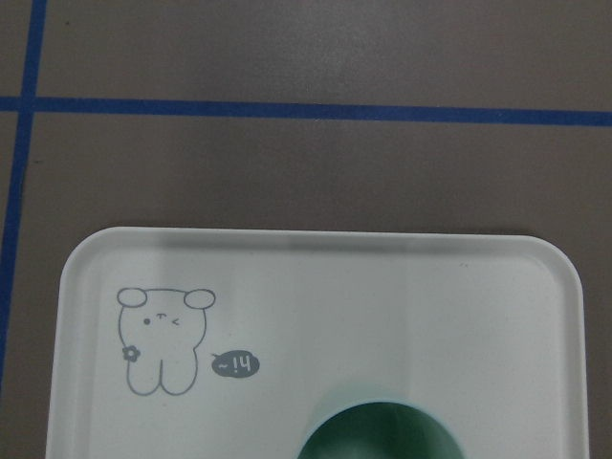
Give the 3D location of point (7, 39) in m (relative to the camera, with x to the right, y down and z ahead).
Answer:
(-0.201, -0.126, 0.294)

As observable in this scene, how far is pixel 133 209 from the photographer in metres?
0.280

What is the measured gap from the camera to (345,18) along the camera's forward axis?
0.974 ft

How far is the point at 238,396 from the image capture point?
264 mm

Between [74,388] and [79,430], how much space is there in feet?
0.080

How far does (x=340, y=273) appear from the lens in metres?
0.273

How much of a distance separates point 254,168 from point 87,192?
108mm

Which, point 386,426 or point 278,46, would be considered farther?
point 278,46

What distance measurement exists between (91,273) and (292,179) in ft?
0.449

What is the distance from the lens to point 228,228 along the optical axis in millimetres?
278

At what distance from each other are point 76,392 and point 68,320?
4.3 cm

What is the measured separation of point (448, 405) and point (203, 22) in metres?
0.291

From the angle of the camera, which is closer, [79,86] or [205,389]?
[205,389]

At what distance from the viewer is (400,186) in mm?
283

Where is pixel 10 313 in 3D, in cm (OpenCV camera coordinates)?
(-18.2, 5.3, 27.1)

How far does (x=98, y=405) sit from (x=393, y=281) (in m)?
0.192

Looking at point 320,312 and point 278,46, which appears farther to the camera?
point 278,46

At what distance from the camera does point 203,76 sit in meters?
0.291

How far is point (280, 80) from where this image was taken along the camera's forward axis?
0.291 m

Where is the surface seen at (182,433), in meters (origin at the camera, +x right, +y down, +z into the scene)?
(-0.073, 0.122, 0.261)

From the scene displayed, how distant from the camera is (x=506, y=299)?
271 mm
